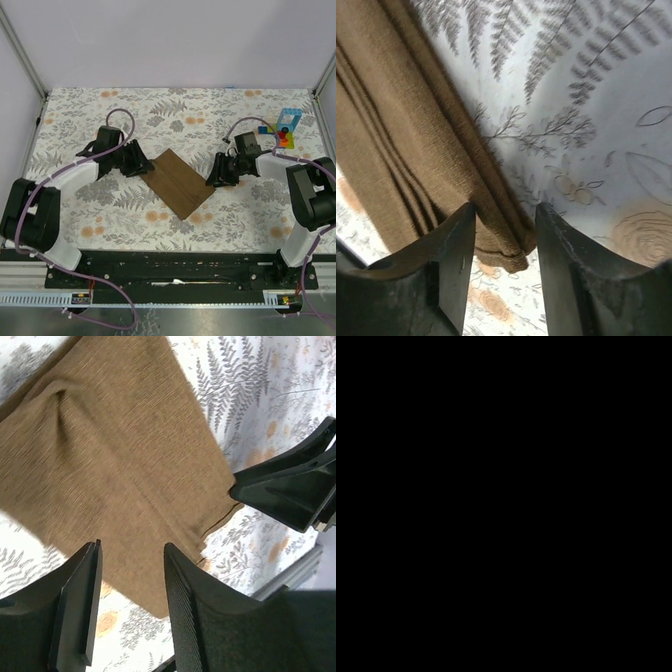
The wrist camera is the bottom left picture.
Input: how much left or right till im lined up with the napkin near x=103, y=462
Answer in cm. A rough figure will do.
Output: Just about 2 cm to the left.
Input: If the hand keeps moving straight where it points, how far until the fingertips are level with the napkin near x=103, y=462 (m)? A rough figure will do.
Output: 0.07 m.
